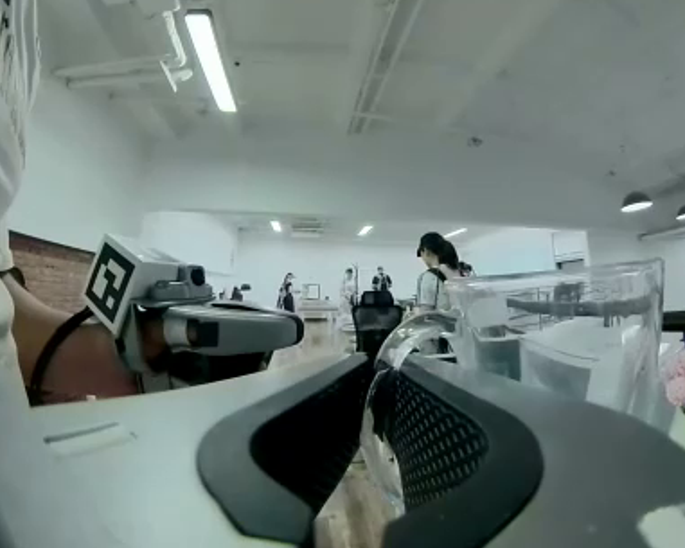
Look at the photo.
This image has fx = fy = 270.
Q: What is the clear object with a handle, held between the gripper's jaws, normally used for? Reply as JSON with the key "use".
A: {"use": "holding and pouring liquids"}
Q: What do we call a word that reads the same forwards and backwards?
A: A word that reads the same both ways is called a palindrome.
Q: Which is the more faraway one, the ceiling strip light near (211, 60) or pixel (374, 313)?
A: pixel (374, 313)
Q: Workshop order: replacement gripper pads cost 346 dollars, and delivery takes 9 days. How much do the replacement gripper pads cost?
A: The replacement gripper pads cost 346 dollars.
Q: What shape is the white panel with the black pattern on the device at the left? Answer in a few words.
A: Square
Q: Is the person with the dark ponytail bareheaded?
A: No, that person is wearing a dark cap.
Q: If I drew a straight line from pixel (409, 105) to the ceiling strip light near (211, 60), how long would it be? Use feet.
A: 7.9
Q: For the log: distance between pixel (619, 245) and pixel (135, 173)? Use feet.
A: 30.4
